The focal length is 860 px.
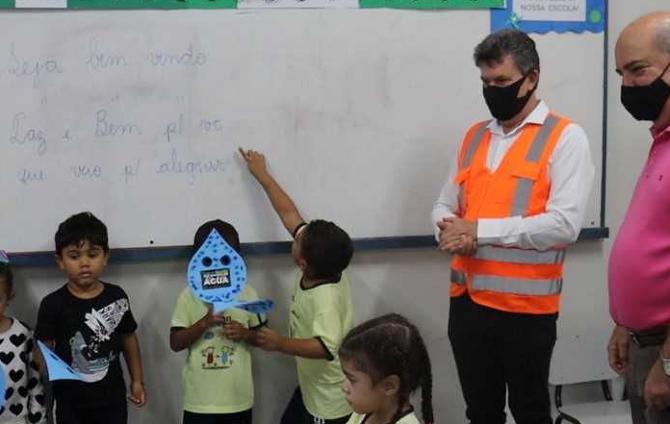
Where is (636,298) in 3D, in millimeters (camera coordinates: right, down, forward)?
(721, 208, 2080)

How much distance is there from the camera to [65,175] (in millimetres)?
2927

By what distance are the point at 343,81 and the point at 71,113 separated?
0.97 m

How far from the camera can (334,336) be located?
2.79 m

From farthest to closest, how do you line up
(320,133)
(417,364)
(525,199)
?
(320,133), (525,199), (417,364)

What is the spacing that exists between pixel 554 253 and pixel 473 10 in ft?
3.42

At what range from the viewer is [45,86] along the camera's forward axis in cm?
289

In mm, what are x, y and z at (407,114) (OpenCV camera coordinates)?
(269, -361, 3217)

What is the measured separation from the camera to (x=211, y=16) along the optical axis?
2.99 m

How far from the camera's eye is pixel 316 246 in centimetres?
282

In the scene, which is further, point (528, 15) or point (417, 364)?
point (528, 15)

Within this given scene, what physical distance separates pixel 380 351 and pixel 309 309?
91cm

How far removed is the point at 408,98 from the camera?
3.21 m

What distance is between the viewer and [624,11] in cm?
343

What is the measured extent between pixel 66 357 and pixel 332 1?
5.05 ft

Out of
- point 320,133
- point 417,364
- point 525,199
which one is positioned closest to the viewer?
point 417,364

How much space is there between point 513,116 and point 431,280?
0.85m

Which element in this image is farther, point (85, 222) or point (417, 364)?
point (85, 222)

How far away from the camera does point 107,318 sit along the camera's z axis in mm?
2807

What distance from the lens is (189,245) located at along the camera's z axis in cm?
303

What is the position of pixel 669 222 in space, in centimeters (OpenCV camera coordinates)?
(76, 2, 200)

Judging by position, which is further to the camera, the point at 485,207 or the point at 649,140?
the point at 649,140

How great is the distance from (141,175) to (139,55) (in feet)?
1.36
